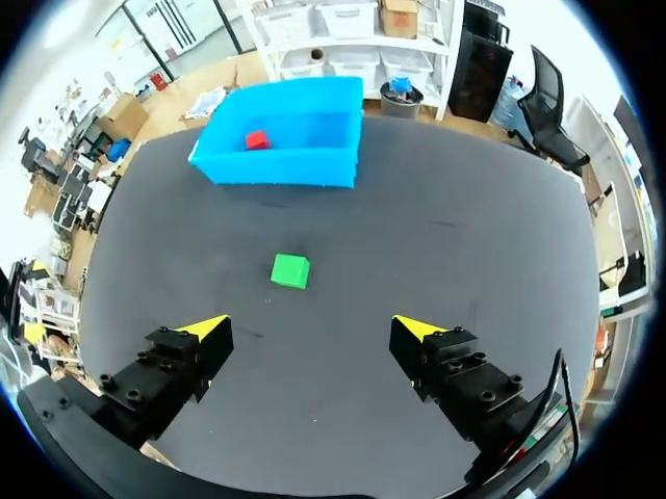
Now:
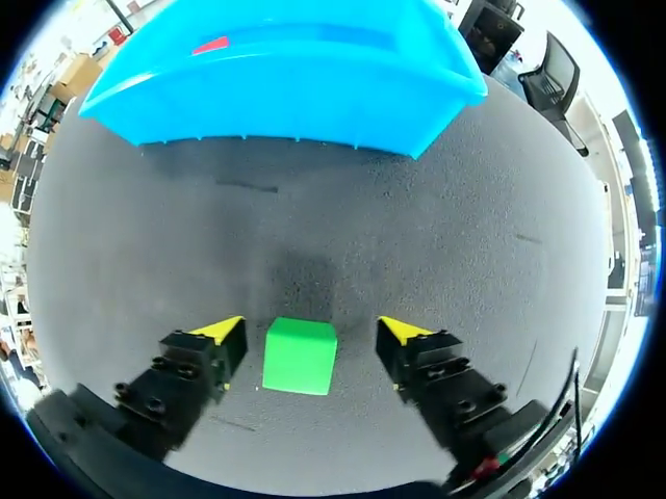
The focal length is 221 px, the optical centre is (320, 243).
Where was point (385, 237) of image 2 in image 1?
[336, 224]
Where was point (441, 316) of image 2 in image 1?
[368, 261]
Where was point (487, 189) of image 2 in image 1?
[400, 198]
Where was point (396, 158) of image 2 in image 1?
[345, 190]
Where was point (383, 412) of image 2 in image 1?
[338, 319]
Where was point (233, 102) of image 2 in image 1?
[272, 169]
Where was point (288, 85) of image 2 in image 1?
[292, 164]
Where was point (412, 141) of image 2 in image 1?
[348, 181]
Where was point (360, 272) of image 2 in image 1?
[324, 239]
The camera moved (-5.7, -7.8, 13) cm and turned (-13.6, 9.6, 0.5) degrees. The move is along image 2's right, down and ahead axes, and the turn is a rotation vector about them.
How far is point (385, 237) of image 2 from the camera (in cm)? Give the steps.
Same point in image 1: (336, 224)
Lens distortion: small
With the camera's turn undone = (336, 224) rotated by (13.6, -9.6, -0.5) degrees = (298, 169)
Disparity in x = 298 - 385 = -87 px
Pixels from centre = 298 - 320 = -22 px
Depth = (focal length * move right - pixels from centre * move ahead) / disparity = (221 * (-5.7) - (-22) * 13) / (-87) = (-1259.7 - (-286)) / (-87) = -973.7 / (-87) = 11.2 cm
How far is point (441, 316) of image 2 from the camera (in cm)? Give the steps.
Same point in image 1: (368, 261)
Lens distortion: too large to triangulate
Depth: about 10.6 cm
